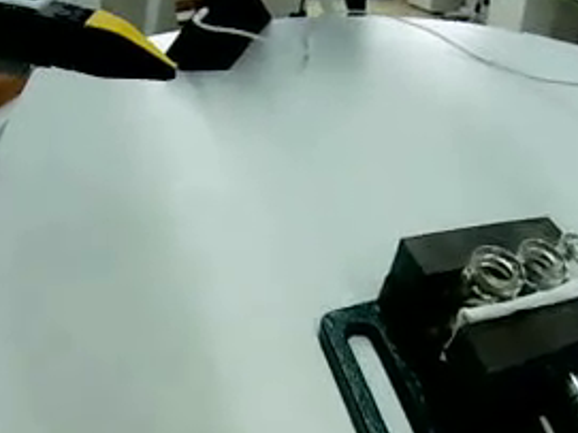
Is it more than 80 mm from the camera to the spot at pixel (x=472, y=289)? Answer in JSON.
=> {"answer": true}
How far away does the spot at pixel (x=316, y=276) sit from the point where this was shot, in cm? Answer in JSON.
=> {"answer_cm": 20.5}
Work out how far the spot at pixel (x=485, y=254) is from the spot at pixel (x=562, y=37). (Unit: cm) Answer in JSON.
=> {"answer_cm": 403.0}
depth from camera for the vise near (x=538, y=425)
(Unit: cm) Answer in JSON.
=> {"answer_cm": 12.1}
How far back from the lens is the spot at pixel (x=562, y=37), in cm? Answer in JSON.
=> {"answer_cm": 309.7}
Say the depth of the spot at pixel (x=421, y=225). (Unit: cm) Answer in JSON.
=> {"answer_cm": 23.6}
